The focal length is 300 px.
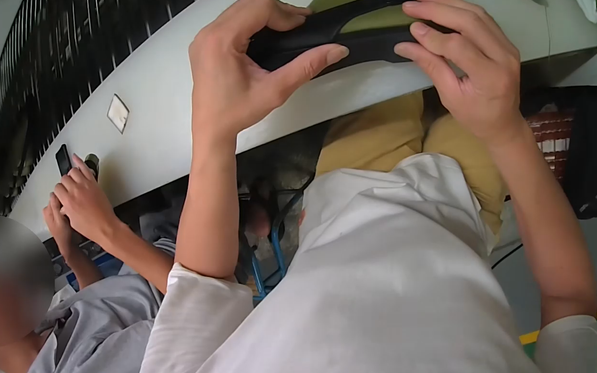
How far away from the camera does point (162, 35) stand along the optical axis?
0.385m

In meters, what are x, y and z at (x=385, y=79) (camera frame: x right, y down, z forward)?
(0.096, -0.120, 0.303)

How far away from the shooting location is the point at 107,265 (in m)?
1.043

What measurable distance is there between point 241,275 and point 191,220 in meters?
0.423

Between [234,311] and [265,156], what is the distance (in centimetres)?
80.2

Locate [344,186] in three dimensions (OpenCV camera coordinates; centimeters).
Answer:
(6.9, 0.0, 43.7)

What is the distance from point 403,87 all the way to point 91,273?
0.780 metres

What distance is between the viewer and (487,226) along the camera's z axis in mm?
413

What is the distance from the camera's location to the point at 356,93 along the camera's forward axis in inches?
12.68

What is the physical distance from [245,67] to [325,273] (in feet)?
0.667

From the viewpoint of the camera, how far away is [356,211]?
38.8cm

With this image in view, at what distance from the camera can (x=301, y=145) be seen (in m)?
1.142

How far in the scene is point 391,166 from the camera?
1.455 feet

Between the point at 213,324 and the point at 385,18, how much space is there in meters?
0.344

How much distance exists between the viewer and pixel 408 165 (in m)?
0.440

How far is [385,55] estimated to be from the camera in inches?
10.10

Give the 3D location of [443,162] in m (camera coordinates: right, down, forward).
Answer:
(0.229, -0.038, 0.427)
